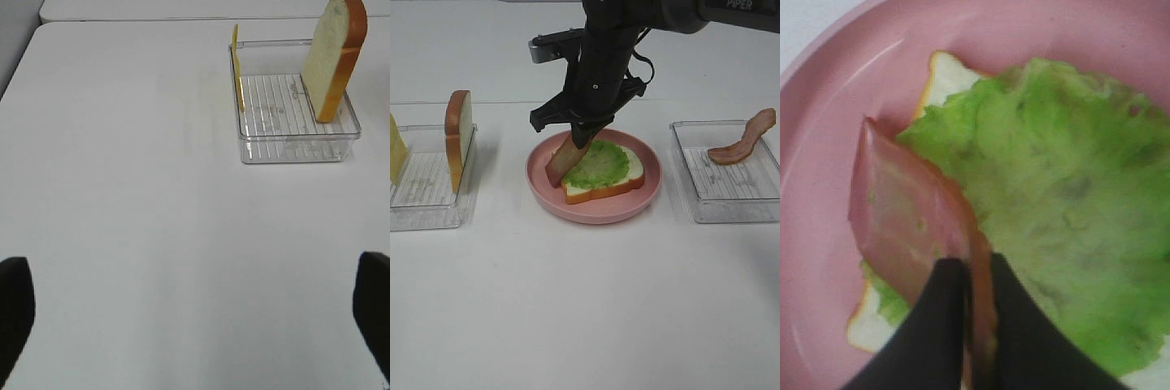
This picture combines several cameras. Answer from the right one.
distance the lettuce at [1086, 208] and the surface at [1040, 258]
[inches] Round it.
~1 in

distance the surface at [1126, 233] and the surface at [981, 209]
[inches] Round it.
~2 in

distance the surface at [978, 69] and the surface at [986, 132]
[inches] Round it.
~1 in

distance the surface at [1110, 80] and the surface at [849, 108]
[inches] Round it.
~4 in

How far away from the viewer does the lettuce at [1086, 208] sit (inches)? Round it.
~8 in

Estimate depth: the surface at [1126, 233]. [inches] Round it.
~8 in

So how far away from us is the surface at [849, 108] in this picture (inches)? Round it.
~9 in

Can you tell how far the surface at [981, 209] is from the camera (inches)? Round it.
~8 in

